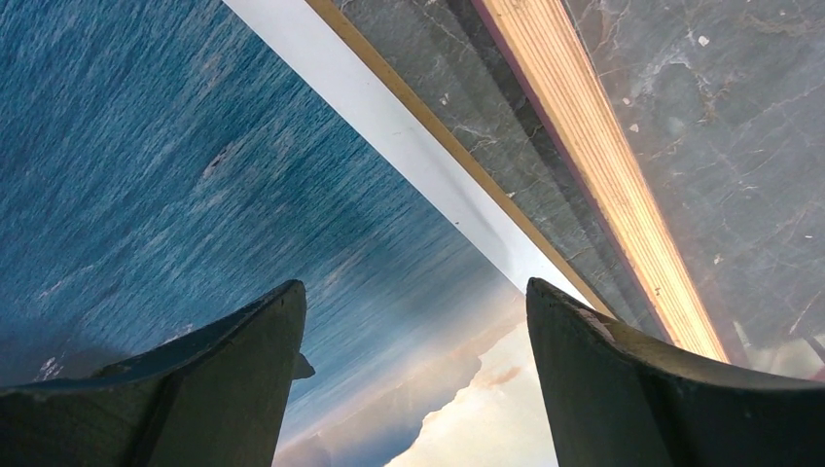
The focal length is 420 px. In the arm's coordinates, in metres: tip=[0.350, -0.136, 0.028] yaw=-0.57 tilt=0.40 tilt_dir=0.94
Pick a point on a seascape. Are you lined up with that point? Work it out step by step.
Seascape: at (195, 175)
Going straight down, the gripper lands at: (412, 266)
Offset right in the image ≈ -0.073 m
Offset up in the image ≈ 0.039 m
Image right, in the arm's axes = (cos(yaw), sin(yaw)) = (cos(-0.57), sin(-0.57)) = (0.842, -0.540)
Image up, in the arm's axes = (-sin(yaw), cos(yaw)) = (0.540, 0.842)
Move = offset right * image right + offset up * image up = -0.073 * (0.842, -0.540) + 0.039 * (0.540, 0.842) = (-0.040, 0.072) m
Target = tip + move = (0.350, -0.136) + (-0.040, 0.072) = (0.310, -0.064) m
Distance to move = sqrt((-0.040)^2 + 0.072^2) = 0.082 m
Lined up (within 0.02 m)? 0.082 >= 0.02, so no
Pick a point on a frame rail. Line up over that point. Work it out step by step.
Frame rail: at (603, 165)
Going straight down, the gripper lands at: (412, 266)
Offset right in the image ≈ 0.065 m
Offset up in the image ≈ 0.040 m
Image right, in the arm's axes = (cos(yaw), sin(yaw)) = (cos(-0.57), sin(-0.57)) = (0.842, -0.540)
Image up, in the arm's axes = (-sin(yaw), cos(yaw)) = (0.540, 0.842)
Move = offset right * image right + offset up * image up = 0.065 * (0.842, -0.540) + 0.040 * (0.540, 0.842) = (0.076, -0.001) m
Target = tip + move = (0.350, -0.136) + (0.076, -0.001) = (0.426, -0.137) m
Distance to move = sqrt(0.076^2 + (-0.001)^2) = 0.076 m
Lined up already (within 0.02 m)? 0.076 >= 0.02, so no
